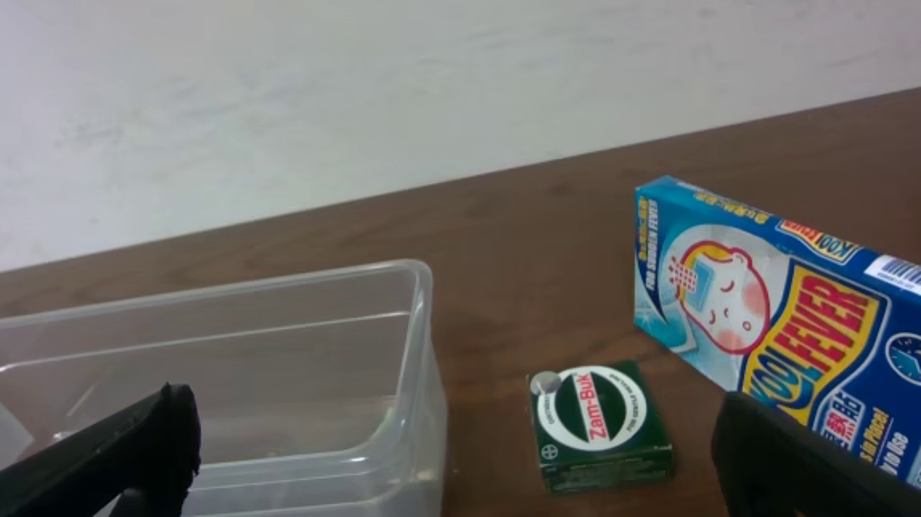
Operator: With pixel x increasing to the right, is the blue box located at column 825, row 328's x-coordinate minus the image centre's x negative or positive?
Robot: positive
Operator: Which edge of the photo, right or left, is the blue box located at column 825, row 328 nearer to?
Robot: right
